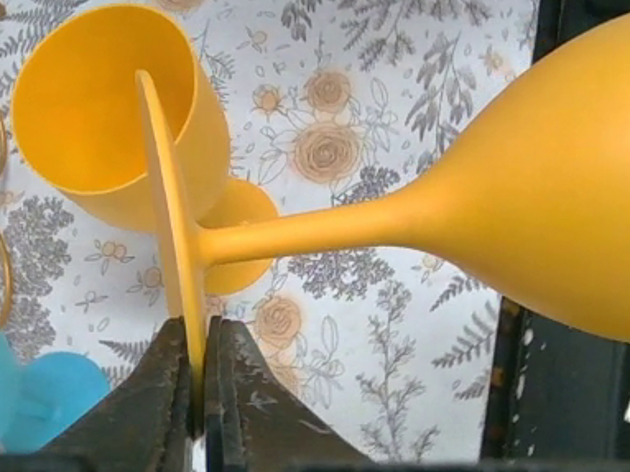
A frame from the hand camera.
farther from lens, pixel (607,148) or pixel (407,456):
pixel (407,456)
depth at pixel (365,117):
43.5 centimeters
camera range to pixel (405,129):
42.8 centimeters
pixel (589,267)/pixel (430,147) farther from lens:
pixel (430,147)
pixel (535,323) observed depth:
37.8 centimeters
